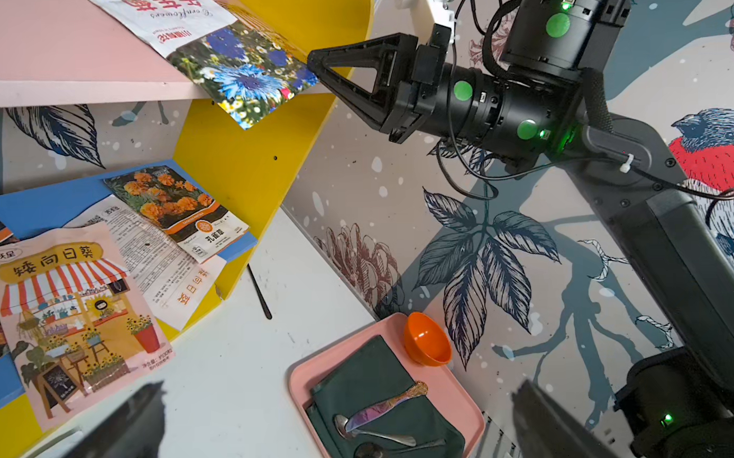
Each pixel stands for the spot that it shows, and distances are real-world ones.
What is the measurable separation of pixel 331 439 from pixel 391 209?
455mm

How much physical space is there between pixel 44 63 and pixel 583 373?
847 mm

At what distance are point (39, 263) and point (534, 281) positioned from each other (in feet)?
2.469

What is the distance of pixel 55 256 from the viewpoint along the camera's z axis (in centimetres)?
33.6

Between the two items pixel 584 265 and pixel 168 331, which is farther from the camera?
pixel 584 265

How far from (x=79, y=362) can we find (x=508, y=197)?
688mm

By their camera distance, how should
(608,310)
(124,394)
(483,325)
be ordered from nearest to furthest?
(124,394) → (608,310) → (483,325)

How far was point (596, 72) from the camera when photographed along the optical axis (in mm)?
265

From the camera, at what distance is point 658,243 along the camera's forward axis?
27.6 centimetres

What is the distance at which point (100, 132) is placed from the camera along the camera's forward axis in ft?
1.859

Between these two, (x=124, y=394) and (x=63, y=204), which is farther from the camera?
(x=124, y=394)

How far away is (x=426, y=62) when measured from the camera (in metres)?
0.250

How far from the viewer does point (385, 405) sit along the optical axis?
0.665 m

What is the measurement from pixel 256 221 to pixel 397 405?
1.330 ft

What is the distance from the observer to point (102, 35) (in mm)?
193

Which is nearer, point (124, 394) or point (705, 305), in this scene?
point (705, 305)

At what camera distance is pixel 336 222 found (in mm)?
927

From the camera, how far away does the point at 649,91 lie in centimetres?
58.2

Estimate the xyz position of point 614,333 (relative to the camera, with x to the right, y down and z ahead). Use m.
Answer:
(0.428, 0.165, 0.679)

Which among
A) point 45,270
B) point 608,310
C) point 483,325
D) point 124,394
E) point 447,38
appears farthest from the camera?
point 483,325

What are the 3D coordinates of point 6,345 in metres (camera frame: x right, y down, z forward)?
(-0.301, 0.091, 0.283)

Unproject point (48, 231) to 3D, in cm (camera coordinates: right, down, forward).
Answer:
(-32.9, 0.2, 34.4)

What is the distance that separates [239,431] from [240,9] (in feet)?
1.669
